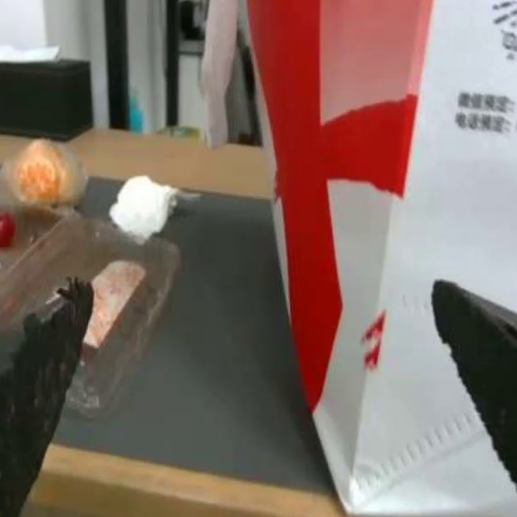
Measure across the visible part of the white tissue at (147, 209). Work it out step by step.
Real size: about 6.7 cm
Edges: (117, 195), (166, 219)
Apparent size = sqrt((166 - 117)^2 + (219 - 195)^2) = 55 px
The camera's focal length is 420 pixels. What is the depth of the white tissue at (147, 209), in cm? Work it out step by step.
Distance = focal length * real size / apparent size = 420 * 6.7 / 55 = 51.2 cm
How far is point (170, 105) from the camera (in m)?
1.489
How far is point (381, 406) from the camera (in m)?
0.208
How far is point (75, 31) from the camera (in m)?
0.923
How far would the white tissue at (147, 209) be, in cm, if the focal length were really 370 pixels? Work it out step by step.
Distance = focal length * real size / apparent size = 370 * 6.7 / 55 = 45.1 cm
